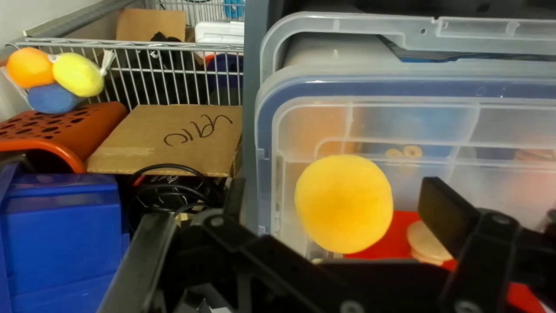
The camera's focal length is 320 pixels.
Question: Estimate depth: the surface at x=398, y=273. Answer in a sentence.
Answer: I'd say 3.6 inches.

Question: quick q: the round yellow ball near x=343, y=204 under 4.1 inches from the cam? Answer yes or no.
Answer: No.

